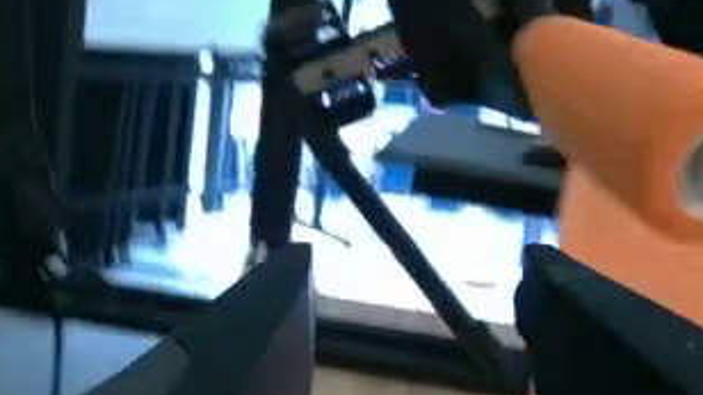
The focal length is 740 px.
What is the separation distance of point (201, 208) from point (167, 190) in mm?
202

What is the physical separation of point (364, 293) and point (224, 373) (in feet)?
2.514

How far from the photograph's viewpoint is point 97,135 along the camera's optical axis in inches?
111.48

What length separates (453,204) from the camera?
1.000 m

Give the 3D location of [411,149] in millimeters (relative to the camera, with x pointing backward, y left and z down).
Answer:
(-1048, -86, -69)

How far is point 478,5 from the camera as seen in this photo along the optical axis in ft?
0.899

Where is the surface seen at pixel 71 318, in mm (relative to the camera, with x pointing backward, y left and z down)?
(-722, 270, 116)

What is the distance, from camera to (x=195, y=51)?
9.443 feet

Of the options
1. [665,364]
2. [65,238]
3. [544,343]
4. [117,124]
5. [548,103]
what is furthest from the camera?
[117,124]

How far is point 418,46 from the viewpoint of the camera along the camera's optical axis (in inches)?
11.23

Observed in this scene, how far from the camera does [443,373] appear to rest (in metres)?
0.679

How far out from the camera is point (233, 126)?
3235 millimetres

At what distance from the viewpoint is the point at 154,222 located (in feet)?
10.169

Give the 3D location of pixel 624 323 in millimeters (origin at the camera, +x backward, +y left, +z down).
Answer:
(-79, -29, 13)

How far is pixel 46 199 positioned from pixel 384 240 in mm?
331

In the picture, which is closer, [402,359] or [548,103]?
[548,103]

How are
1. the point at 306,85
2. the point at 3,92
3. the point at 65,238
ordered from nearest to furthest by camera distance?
the point at 306,85
the point at 3,92
the point at 65,238

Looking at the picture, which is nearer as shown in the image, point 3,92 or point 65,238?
point 3,92

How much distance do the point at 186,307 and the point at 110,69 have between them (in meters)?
2.209

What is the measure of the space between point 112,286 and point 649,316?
2.396 feet

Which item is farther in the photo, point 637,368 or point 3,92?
point 3,92

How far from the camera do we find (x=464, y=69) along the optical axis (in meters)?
0.274

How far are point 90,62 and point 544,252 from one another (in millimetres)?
2812
